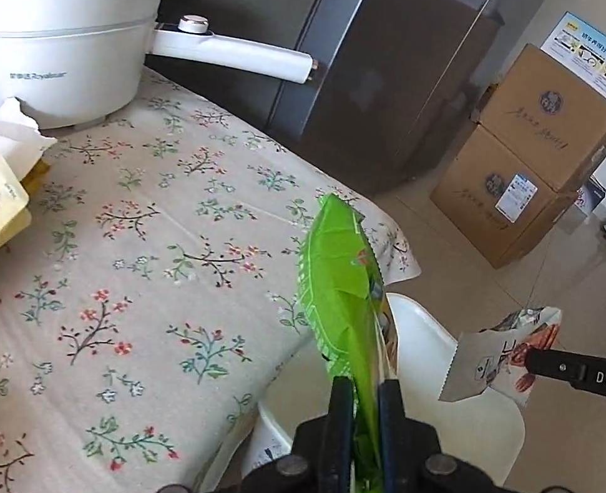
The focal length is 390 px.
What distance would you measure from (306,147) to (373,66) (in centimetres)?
17.1

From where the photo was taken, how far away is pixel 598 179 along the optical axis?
1.97 meters

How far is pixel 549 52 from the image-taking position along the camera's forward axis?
0.79 m

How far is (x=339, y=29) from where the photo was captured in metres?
0.46

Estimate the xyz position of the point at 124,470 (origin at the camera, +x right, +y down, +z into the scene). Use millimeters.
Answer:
(-101, 114, 164)

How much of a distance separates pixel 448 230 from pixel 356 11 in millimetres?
792

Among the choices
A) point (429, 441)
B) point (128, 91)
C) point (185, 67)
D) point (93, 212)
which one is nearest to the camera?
point (429, 441)

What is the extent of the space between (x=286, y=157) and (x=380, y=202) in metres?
0.65

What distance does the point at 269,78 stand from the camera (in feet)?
1.87

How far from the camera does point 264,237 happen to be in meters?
0.33

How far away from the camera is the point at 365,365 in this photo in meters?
0.11

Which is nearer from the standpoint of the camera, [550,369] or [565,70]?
[550,369]

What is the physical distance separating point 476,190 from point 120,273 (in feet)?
3.37

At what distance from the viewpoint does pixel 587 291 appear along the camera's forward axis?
3.916ft

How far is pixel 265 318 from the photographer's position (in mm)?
269

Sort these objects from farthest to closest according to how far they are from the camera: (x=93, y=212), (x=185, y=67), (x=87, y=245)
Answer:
(x=185, y=67) → (x=93, y=212) → (x=87, y=245)

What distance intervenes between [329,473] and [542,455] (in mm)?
818

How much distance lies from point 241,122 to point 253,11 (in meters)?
0.24

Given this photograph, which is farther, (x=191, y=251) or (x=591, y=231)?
(x=591, y=231)

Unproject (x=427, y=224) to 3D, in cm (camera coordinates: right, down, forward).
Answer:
(35.8, -6.8, 107.0)

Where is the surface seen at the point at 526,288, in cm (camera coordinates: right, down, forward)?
(68.0, 11.8, 102.8)

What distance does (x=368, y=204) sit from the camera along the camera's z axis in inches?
16.72

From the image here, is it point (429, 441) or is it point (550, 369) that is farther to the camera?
point (550, 369)
